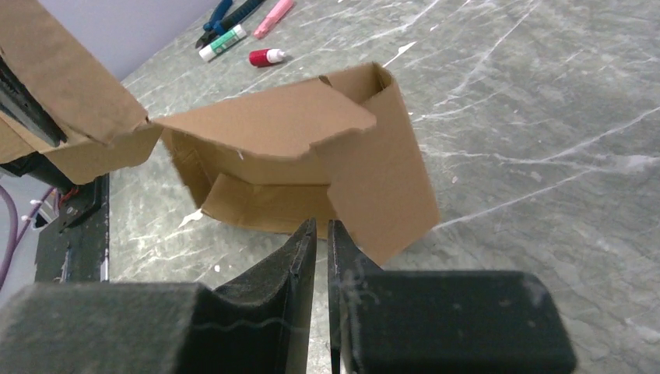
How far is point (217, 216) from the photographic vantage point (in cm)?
31.7

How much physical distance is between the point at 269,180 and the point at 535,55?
25.4cm

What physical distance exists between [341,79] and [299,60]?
300 mm

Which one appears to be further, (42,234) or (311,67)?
(42,234)

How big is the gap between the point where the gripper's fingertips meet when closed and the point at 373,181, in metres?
0.04

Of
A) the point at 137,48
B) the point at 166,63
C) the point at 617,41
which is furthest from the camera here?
the point at 137,48

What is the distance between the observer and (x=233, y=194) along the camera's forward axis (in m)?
0.32

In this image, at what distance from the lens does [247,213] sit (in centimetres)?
30.8

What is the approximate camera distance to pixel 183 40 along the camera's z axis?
2.205 feet

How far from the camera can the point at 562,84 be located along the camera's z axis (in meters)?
0.26

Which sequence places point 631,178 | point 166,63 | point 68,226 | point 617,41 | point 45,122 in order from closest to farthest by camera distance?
point 45,122, point 631,178, point 617,41, point 68,226, point 166,63

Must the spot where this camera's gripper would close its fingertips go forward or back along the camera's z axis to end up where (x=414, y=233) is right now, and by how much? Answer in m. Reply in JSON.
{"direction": "forward", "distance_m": 0.059}

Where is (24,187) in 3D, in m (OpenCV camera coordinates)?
(-0.556, 0.004, 0.596)

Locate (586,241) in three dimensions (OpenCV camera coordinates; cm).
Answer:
(15.1, 3.4, 20.1)

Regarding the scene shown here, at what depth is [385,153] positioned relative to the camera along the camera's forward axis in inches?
6.84

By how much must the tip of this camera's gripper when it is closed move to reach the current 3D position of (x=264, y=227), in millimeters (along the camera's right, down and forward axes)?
(-57, 18, 146)

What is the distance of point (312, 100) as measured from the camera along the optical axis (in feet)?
0.51

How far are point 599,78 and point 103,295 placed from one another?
32.5 centimetres

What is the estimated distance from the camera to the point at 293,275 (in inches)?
3.30

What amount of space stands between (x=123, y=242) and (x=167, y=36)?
49.8 centimetres

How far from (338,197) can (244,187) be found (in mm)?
177

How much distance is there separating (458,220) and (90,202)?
487 millimetres

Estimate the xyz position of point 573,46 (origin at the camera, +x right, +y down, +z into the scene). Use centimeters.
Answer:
(19.6, -11.5, 27.6)

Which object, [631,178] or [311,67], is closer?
[631,178]

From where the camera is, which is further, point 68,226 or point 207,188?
point 68,226

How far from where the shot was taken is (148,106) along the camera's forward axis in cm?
57.8

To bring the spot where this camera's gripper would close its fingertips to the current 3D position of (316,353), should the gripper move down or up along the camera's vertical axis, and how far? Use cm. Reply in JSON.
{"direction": "down", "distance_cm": 9.9}
